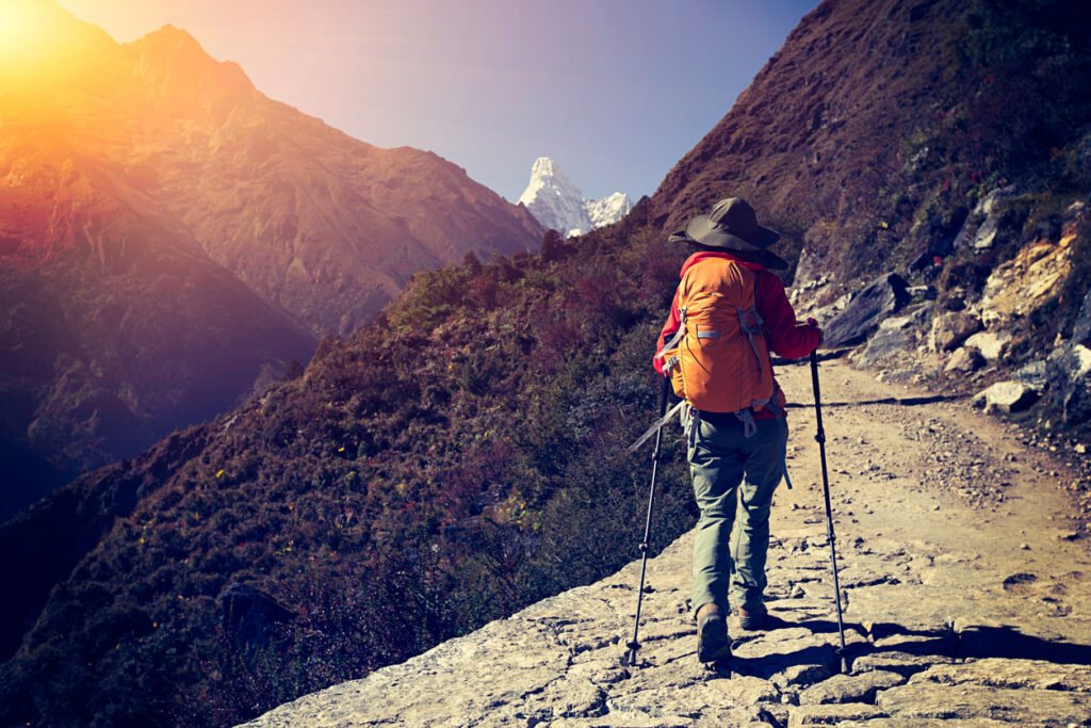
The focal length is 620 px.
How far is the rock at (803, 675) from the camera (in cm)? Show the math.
Endpoints: (769, 678), (830, 674)
Actual size ≈ 30.4 cm
Apparent size = √((830 − 769)² + (678 − 674)²) = 61 px
Distance from the camera = focal length × actual size ÷ apparent size = 620 × 30.4 ÷ 61 = 309.0 cm
